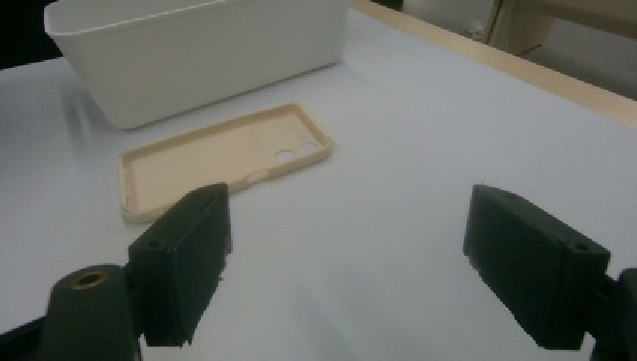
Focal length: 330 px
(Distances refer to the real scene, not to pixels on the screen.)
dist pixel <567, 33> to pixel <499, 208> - 260 centimetres.
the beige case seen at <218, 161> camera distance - 27 centimetres.
